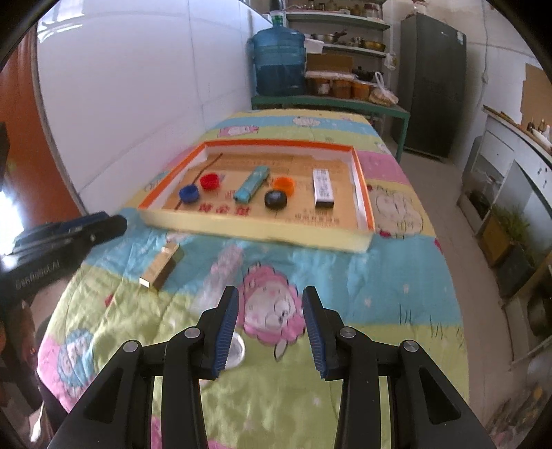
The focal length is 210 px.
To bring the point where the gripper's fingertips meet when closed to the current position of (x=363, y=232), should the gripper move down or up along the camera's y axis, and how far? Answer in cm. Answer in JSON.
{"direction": "up", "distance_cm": 4.0}

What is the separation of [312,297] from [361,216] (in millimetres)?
182

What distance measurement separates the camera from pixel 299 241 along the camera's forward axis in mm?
228

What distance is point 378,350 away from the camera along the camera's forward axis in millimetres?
69

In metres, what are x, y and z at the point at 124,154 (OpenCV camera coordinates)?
(-0.275, -0.153, 0.305)

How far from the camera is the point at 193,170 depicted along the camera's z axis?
13.95 inches

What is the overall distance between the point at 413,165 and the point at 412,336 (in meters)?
1.857

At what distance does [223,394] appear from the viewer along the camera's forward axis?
13.0cm

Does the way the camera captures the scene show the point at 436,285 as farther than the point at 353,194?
No

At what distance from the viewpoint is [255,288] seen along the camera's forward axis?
0.200m

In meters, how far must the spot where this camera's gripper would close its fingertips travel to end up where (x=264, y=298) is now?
0.067

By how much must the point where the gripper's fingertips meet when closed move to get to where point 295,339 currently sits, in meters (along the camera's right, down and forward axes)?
(0.018, 0.049, 0.033)

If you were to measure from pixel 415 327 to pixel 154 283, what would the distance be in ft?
0.864

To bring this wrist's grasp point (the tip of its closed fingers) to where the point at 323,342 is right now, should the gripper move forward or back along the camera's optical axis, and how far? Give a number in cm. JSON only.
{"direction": "back", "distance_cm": 5.5}

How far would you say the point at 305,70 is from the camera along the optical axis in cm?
85.8

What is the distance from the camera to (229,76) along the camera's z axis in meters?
0.635

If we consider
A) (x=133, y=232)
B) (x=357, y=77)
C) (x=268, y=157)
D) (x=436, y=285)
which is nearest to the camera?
(x=436, y=285)

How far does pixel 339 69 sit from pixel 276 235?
1.131 meters

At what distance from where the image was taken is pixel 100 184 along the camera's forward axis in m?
0.264

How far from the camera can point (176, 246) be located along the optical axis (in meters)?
0.222

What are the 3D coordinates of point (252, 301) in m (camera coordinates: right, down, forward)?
(-0.019, 0.060, 0.190)

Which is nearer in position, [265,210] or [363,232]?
[363,232]

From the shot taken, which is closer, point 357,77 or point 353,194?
point 353,194

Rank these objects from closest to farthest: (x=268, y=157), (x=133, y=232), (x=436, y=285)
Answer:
(x=436, y=285), (x=133, y=232), (x=268, y=157)

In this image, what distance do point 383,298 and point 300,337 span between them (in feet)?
0.295

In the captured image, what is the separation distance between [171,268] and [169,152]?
0.344m

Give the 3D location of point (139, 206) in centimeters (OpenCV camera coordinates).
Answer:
(-18.5, -4.2, 25.4)
